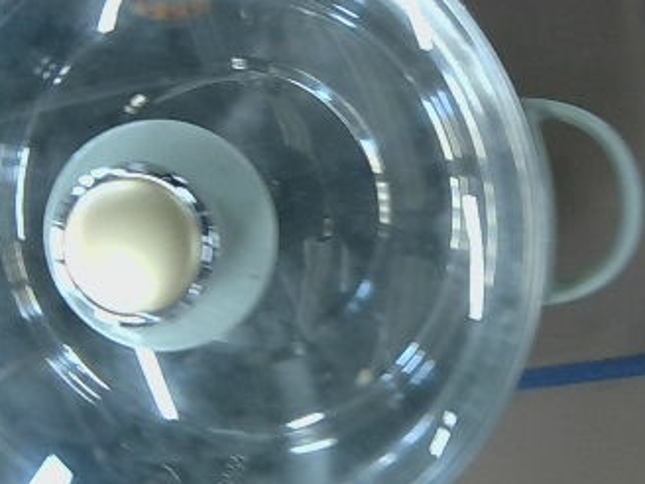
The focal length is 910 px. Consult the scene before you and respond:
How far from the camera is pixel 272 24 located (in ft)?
1.184

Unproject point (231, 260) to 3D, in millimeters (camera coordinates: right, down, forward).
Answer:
(-30, 6, 304)

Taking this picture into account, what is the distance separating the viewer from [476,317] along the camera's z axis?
340mm

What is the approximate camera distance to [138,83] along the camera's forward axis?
376 mm

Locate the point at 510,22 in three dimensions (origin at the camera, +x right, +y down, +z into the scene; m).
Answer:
(0.090, -0.105, 0.426)

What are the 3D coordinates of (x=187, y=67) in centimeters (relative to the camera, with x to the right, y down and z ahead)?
(-5.5, -7.2, 37.4)

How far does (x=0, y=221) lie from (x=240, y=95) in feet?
0.355

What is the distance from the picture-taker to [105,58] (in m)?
0.371

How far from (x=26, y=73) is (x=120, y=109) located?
0.038m

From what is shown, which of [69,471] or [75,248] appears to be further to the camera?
[69,471]

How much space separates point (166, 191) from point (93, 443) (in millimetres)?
133

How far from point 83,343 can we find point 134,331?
0.312ft

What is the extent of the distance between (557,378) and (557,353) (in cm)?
1.3

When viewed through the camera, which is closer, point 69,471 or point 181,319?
point 181,319

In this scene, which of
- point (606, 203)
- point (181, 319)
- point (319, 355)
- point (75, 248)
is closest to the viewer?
point (75, 248)

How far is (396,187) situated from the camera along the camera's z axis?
0.365 m

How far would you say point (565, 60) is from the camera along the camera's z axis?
42.6cm

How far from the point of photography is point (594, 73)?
425 millimetres

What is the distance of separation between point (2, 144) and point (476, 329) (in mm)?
201

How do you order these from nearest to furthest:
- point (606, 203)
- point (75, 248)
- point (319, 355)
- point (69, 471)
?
point (75, 248) < point (69, 471) < point (319, 355) < point (606, 203)

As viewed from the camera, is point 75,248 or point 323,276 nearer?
point 75,248

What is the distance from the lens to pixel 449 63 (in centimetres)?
31.8

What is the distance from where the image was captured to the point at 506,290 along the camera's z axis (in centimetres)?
32.8
